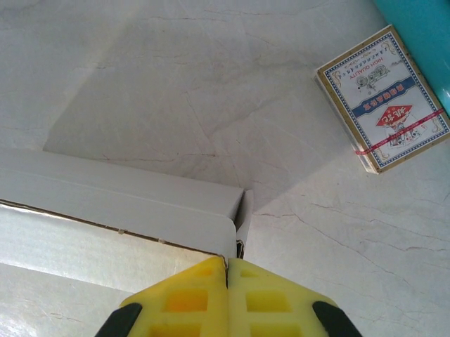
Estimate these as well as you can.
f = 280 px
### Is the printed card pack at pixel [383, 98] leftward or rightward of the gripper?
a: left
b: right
b

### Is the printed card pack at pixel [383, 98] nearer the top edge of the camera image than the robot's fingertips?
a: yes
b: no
a

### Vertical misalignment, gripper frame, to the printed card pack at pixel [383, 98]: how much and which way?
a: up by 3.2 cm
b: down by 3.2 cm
a

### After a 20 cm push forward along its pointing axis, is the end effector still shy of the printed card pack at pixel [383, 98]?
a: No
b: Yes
a

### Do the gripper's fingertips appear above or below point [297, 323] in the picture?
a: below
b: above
b

